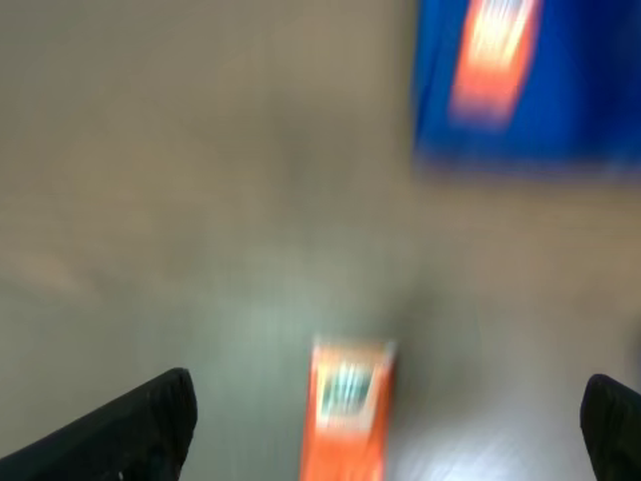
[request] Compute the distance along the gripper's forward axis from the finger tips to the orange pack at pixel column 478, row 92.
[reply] Estimated 19 centimeters.
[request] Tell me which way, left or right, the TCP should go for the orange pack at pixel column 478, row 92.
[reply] Right for the orange pack at pixel column 478, row 92.
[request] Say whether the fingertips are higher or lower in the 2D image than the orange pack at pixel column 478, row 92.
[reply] The fingertips are lower in the 2D image.
